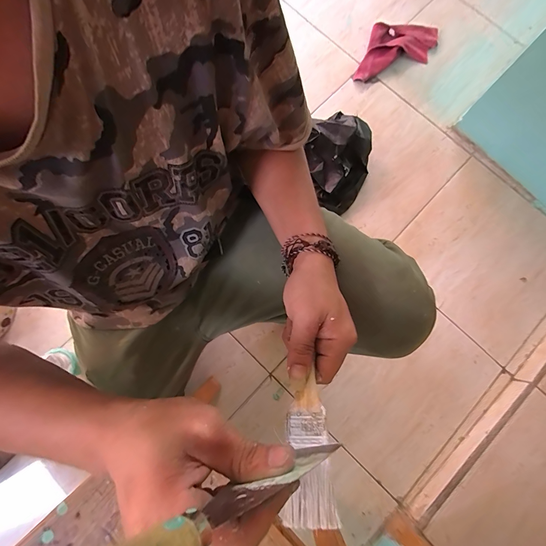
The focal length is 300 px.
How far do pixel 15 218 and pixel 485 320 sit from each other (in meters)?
0.90

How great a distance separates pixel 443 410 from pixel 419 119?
2.510 feet

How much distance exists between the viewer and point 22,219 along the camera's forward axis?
22.0 centimetres

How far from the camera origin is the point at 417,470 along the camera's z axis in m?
0.68

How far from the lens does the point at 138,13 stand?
163 mm

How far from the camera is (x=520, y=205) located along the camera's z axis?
2.633 ft

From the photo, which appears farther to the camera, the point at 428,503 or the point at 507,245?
the point at 507,245

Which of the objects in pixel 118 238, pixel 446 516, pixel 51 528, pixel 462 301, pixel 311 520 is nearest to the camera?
pixel 311 520

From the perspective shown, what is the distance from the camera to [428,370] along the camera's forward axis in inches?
27.96

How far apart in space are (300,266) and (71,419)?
204 millimetres

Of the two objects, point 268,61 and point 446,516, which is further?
point 446,516

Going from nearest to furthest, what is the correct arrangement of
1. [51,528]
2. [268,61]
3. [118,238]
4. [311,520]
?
1. [311,520]
2. [268,61]
3. [118,238]
4. [51,528]

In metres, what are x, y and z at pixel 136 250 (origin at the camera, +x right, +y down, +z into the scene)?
(-0.141, -0.024, 0.308)

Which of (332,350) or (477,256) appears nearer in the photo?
(332,350)

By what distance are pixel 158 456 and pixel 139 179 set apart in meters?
0.20

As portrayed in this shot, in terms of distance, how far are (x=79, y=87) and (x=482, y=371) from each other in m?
0.89

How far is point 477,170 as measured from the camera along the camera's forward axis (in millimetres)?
816

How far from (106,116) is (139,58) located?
0.04 m

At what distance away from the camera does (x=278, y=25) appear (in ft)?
0.70

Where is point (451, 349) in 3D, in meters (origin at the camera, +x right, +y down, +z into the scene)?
(0.434, 0.185, 0.725)

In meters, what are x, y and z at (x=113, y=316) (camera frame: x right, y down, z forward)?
(-0.234, 0.064, 0.439)

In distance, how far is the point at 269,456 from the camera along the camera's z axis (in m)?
0.17

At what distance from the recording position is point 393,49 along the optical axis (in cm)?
81.9
